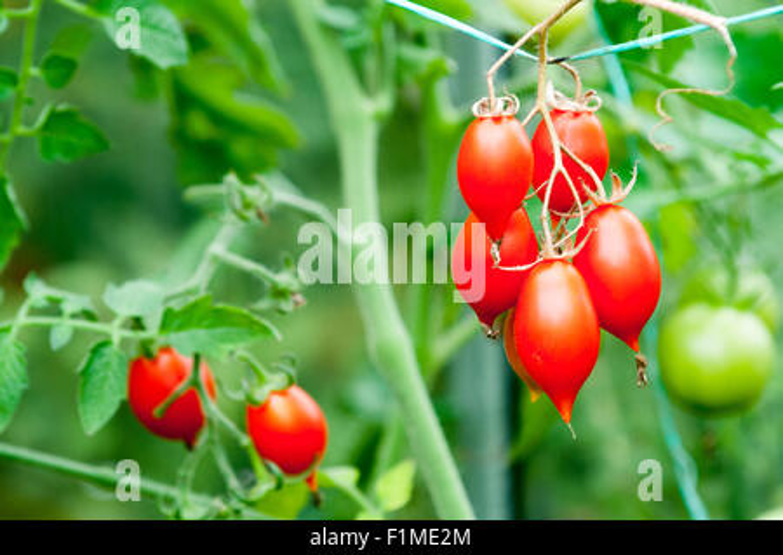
Answer this for the image: the green unripe tomato seen at (716, 359) closer to the camera than the ripe red tomato seen at (557, 331)? Write 1 for yes and 0 for no.
Answer:
0
How far back from the lens is point (343, 413)?
Answer:
897 mm
Range to point (590, 235)?
Answer:
457 mm
What's the range from the camera to point (355, 119)?
Answer:
659 mm
Depth estimate for point (333, 35), please.
Answer:
676 mm
Please compute the straight-line distance between the ripe red tomato seen at (557, 331) and the green unripe tomato seen at (716, 359).
Answer:
287 mm
